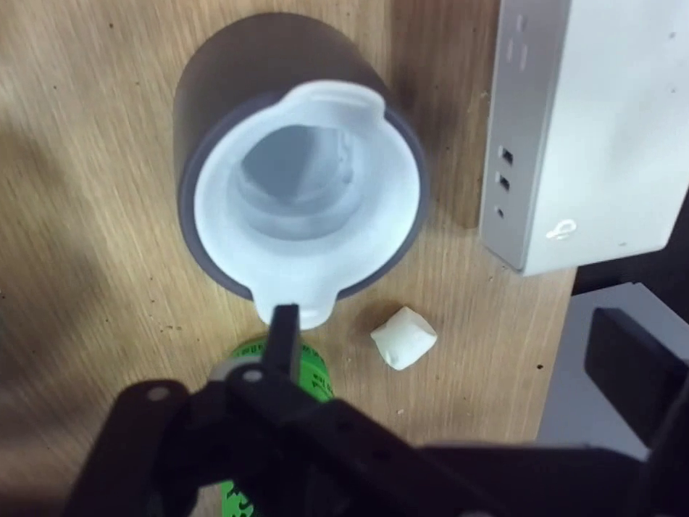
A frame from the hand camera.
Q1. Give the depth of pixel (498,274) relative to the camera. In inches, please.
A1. 13.0 in

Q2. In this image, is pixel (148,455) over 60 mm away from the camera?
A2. Yes

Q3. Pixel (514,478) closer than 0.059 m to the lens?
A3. No

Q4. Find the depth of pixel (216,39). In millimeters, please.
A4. 210 mm

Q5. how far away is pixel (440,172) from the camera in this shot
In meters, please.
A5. 0.278 m

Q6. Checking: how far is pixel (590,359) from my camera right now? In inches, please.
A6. 6.3 in

